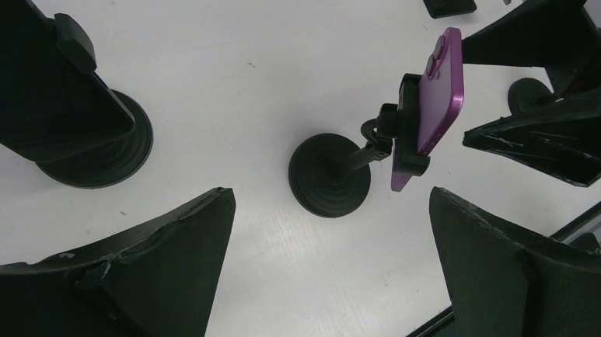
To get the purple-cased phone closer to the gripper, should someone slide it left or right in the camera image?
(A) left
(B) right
A

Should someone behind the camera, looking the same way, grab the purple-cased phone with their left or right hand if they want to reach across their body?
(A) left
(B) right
A

